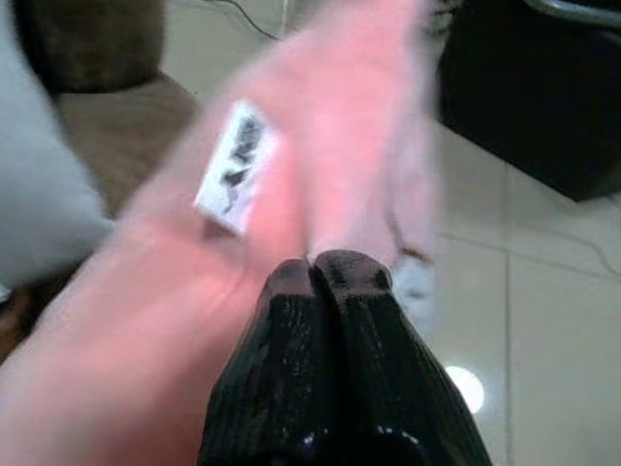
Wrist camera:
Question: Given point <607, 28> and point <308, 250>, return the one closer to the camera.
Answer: Point <308, 250>.

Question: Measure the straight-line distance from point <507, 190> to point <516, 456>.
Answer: 0.508 metres.

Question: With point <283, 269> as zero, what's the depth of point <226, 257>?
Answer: 0.033 metres.

